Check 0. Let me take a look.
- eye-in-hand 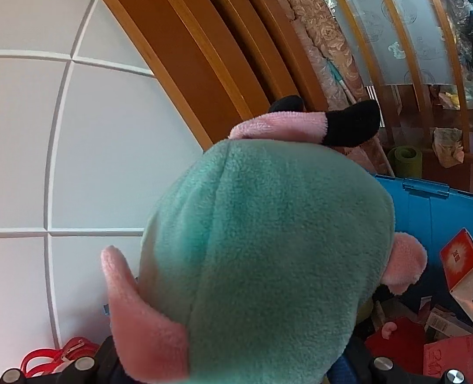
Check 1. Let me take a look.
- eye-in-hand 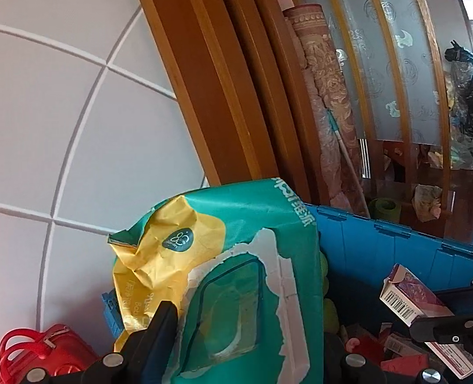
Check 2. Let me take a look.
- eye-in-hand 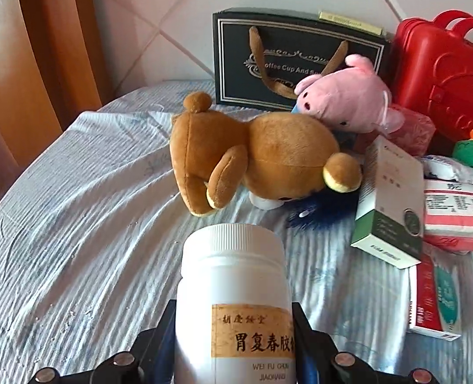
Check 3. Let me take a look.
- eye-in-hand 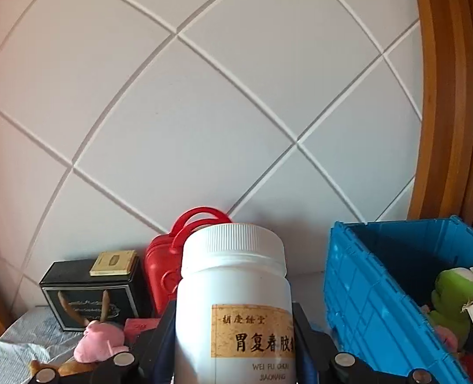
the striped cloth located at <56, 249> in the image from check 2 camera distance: 272 mm
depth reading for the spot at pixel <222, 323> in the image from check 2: 82 mm
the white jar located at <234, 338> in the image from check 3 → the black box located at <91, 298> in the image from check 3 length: 644 mm
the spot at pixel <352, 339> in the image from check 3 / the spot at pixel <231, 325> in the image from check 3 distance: 472 mm
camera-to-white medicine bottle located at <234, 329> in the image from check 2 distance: 80 mm
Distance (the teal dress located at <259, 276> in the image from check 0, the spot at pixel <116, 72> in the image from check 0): 695 mm
